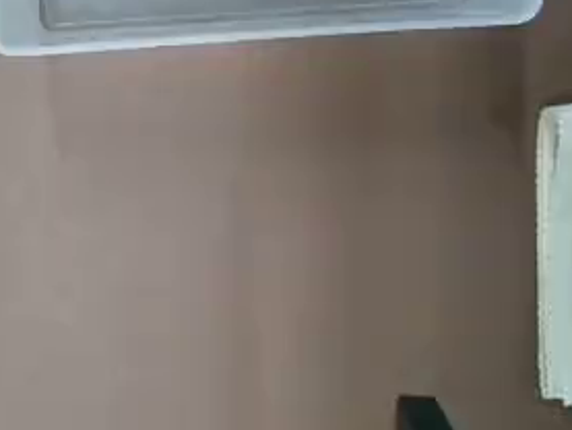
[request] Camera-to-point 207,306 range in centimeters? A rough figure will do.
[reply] I'd estimate 60 cm.
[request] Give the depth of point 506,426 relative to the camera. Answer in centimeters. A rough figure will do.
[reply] Close to 64 cm.
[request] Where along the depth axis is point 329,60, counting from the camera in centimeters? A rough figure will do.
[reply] Roughly 56 cm.
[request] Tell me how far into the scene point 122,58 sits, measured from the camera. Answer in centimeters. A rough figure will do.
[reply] It's 55 cm away.
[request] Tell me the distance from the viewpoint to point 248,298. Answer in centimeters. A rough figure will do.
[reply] It's about 60 cm away.
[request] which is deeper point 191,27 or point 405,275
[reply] Point 405,275 sits farther back.
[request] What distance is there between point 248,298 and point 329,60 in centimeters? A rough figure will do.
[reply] I'd say 18 cm.
